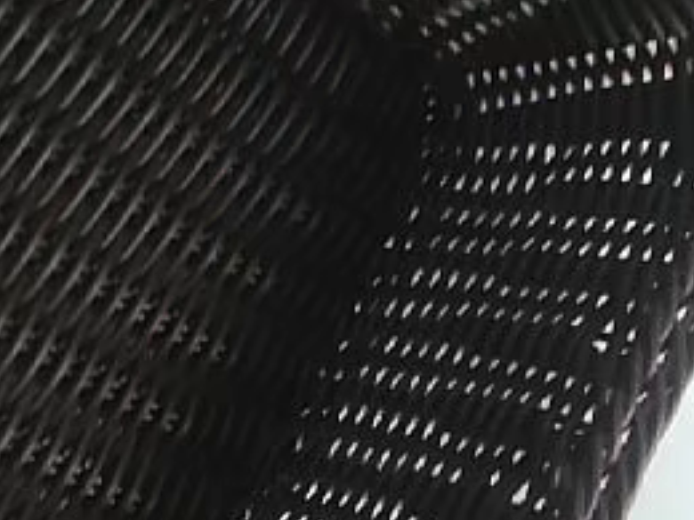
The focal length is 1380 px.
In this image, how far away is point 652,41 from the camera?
0.311m

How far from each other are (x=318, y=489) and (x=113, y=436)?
0.050 meters

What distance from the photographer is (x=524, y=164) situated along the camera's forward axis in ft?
1.122

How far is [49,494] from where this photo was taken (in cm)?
31.3

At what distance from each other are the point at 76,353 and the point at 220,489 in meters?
0.048

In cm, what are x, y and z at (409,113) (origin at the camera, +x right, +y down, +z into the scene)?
(1.7, -3.9, 36.8)

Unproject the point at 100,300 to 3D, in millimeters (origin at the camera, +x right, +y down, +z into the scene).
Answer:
(-57, 9, 321)

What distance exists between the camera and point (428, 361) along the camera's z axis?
0.324 m

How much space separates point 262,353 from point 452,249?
5.4cm

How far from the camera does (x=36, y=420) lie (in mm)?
312

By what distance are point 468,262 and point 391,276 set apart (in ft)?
0.073

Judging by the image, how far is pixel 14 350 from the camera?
310 mm

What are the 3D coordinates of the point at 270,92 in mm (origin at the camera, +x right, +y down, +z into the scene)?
(-19, -42, 348)

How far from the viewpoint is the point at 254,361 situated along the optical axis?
33.4 centimetres

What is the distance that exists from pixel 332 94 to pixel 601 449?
0.426 feet

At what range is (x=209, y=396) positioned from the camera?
33.0 centimetres

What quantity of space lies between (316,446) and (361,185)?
0.227 feet

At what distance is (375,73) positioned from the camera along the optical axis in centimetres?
36.2
